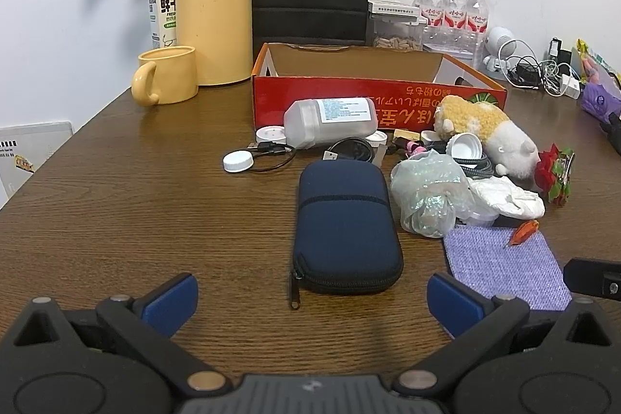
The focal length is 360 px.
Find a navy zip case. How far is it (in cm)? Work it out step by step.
Position in the image: (348, 234)
Opposite edges: (294, 235), (393, 219)
Span in pixels = √((393 - 294)² + (235 - 219)²) = 100 px
Physical span ≈ 7.1 cm
Depth = focal length × physical span / span in pixels = 360 × 7.1 / 100 = 25.6 cm
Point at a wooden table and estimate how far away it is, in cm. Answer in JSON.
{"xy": [121, 212], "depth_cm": 28.9}
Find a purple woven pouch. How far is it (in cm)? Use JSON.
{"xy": [507, 268], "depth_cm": 24.0}
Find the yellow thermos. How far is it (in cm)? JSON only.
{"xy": [215, 5], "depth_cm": 52.8}
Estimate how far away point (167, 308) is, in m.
0.112
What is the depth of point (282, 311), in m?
0.212
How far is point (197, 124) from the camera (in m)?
0.452
